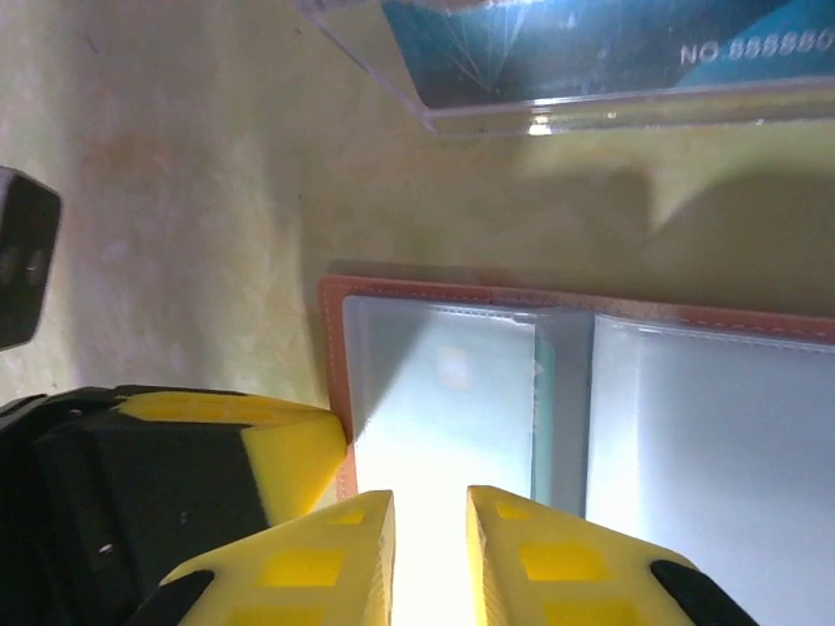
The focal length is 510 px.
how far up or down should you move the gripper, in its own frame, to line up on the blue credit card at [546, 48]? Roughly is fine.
Up 0.08 m.
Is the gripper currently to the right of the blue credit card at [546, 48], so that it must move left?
no
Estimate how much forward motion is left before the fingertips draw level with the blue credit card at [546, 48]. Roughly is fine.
About 0.04 m.
